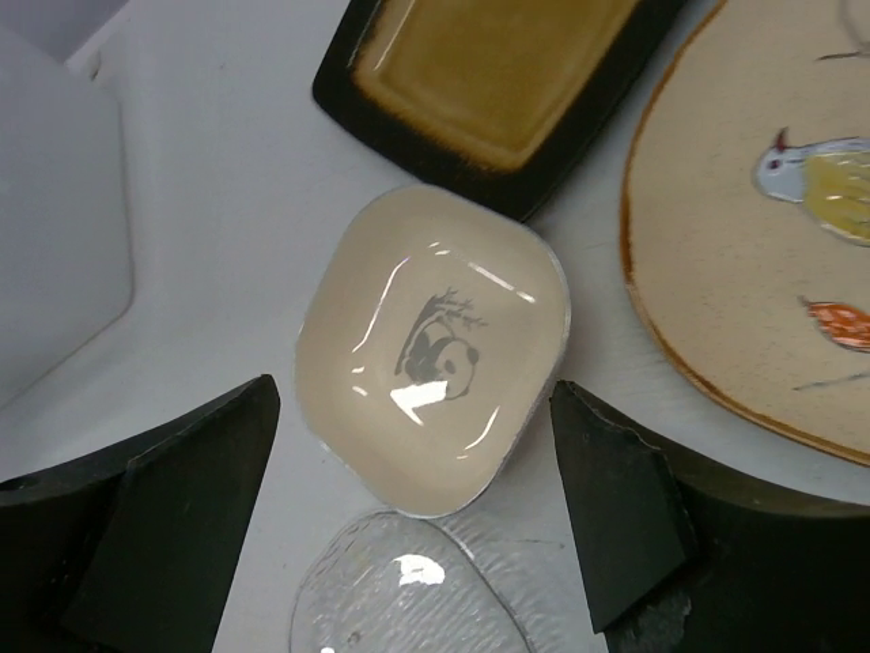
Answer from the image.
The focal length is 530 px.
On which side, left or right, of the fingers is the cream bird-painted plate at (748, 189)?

Right

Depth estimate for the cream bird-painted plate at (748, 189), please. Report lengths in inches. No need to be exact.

8 inches

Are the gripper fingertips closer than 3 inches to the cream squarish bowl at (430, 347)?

No

